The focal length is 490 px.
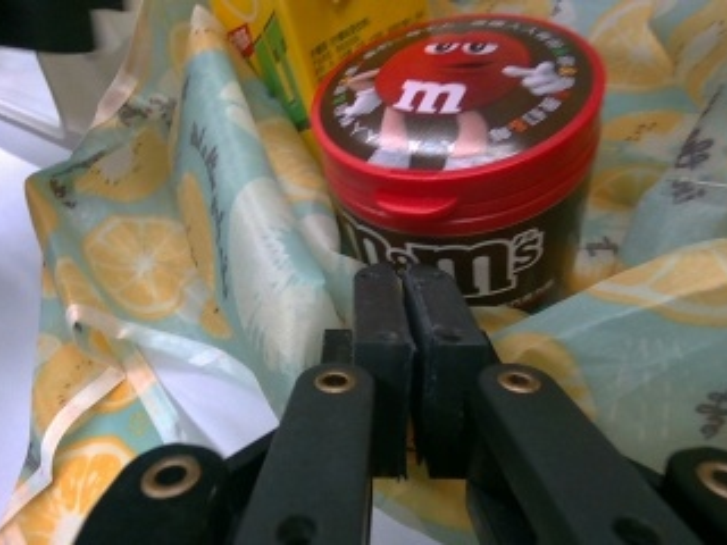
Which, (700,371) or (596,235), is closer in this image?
(700,371)

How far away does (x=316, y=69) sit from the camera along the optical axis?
12.9 centimetres

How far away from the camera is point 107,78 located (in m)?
0.216

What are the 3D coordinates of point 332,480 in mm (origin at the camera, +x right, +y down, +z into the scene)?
(-3, 22, 53)

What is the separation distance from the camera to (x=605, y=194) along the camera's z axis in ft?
0.567

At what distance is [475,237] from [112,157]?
0.489ft

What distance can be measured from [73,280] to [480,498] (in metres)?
0.159

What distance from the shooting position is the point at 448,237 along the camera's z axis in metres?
0.092

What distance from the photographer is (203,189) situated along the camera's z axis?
142 millimetres

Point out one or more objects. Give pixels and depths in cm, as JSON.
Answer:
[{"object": "tub", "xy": [460, 160], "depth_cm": 9.3}]

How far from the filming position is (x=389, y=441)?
7.9cm

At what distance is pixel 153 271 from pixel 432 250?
0.414 ft

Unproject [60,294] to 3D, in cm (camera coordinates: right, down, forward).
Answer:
(-10.7, 0.8, 17.2)

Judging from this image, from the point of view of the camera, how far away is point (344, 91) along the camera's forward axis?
0.115m

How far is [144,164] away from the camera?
0.186 metres

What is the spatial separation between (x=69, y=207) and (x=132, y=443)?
0.091 metres

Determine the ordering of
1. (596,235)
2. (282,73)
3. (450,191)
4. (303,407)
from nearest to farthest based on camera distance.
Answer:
(303,407)
(450,191)
(282,73)
(596,235)

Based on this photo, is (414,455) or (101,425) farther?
(101,425)
